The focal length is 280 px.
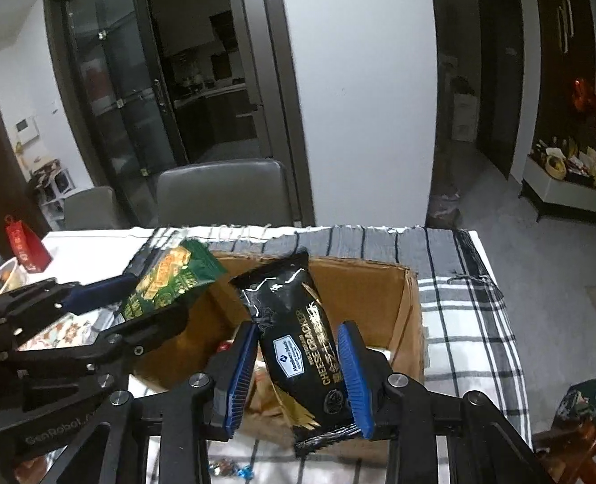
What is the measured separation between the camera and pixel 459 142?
106.44 inches

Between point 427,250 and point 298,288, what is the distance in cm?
39.2

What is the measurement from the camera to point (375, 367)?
0.086m

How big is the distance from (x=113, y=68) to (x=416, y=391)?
1.889 meters

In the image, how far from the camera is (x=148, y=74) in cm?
114.5

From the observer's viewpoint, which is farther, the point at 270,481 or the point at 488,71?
the point at 488,71

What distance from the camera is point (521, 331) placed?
933mm

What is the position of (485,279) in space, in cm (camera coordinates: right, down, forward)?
(30.6, 5.7, 37.1)

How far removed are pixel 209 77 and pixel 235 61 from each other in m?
0.438

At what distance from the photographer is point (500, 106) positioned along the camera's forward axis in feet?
6.275

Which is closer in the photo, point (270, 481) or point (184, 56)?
point (270, 481)

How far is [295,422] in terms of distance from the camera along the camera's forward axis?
0.102 meters

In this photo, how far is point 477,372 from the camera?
263 mm

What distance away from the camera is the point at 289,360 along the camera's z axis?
0.112 meters

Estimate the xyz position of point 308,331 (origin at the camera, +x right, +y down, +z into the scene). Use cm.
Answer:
(0.5, 3.9, 11.7)

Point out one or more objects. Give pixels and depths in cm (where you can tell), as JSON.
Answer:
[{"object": "red bag", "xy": [24, 246]}, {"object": "open cardboard box", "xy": [409, 304], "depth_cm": 21.2}, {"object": "black cheese cracker packet", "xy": [298, 340], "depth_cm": 11.5}, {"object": "tablecloth", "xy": [463, 304], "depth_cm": 34.8}, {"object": "green packet", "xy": [172, 277], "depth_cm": 15.0}]

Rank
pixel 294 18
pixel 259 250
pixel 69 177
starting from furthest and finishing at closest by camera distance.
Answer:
1. pixel 69 177
2. pixel 294 18
3. pixel 259 250

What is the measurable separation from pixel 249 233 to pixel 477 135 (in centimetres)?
322.3
